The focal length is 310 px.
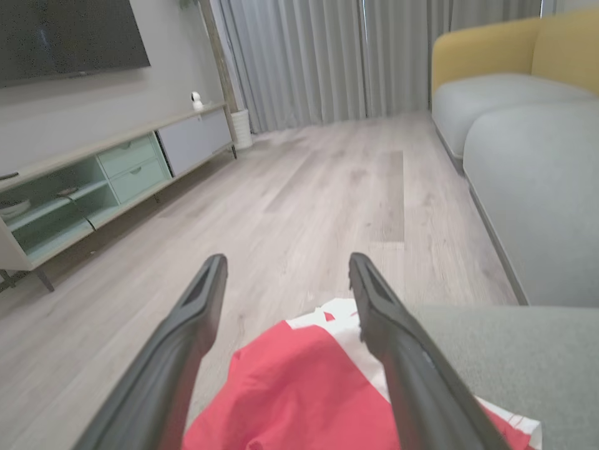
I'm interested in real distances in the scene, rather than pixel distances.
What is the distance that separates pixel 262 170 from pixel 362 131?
1.109 meters

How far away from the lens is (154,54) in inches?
93.64

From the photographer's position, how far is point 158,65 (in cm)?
241.4

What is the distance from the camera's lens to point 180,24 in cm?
265.3

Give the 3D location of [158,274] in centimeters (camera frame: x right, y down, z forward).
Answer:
(-61.0, 21.3, 128.8)

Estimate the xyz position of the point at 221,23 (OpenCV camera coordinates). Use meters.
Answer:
(-0.845, -2.176, 3.303)

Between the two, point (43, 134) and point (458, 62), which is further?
point (458, 62)

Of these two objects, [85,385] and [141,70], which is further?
[141,70]

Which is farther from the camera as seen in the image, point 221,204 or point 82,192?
point 221,204

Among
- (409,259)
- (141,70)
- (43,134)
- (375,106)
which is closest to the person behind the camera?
(409,259)

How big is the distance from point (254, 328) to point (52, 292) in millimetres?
1065

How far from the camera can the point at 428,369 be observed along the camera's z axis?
64 mm

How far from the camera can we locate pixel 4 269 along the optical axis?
1.388 metres

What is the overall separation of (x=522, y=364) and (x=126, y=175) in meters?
1.900

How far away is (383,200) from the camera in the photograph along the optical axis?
1534mm

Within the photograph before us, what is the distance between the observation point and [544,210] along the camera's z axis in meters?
0.653

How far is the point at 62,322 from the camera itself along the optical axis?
109.8cm

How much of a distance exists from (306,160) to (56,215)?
1.641m

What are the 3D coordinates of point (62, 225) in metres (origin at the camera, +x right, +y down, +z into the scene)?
(-1.226, 0.000, 1.505)

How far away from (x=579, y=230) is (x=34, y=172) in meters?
1.818

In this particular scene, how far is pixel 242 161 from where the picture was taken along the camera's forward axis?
275.9 centimetres

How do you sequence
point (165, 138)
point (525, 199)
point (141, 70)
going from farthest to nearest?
point (141, 70), point (165, 138), point (525, 199)

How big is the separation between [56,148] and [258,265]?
1420mm
